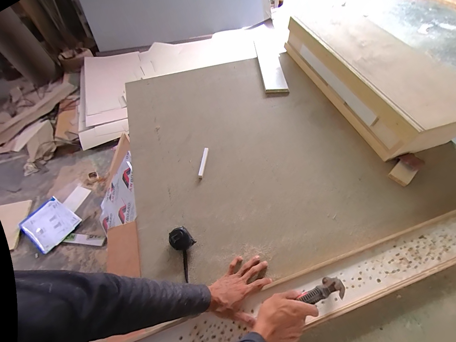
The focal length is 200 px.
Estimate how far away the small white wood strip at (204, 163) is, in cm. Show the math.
Edge pixels: (206, 147), (199, 178)
Real size: about 11.8 cm
Size in the image = sqrt((206 - 199)^2 + (178 - 147)^2) = 32 px
Depth = focal length * real size / size in the image = 200 * 11.8 / 32 = 73.8 cm
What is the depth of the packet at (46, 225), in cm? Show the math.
Edge pixels: (31, 241), (68, 208)
Real size: about 35.6 cm
Size in the image = sqrt((68 - 31)^2 + (241 - 208)^2) = 50 px
Depth = focal length * real size / size in the image = 200 * 35.6 / 50 = 142.4 cm
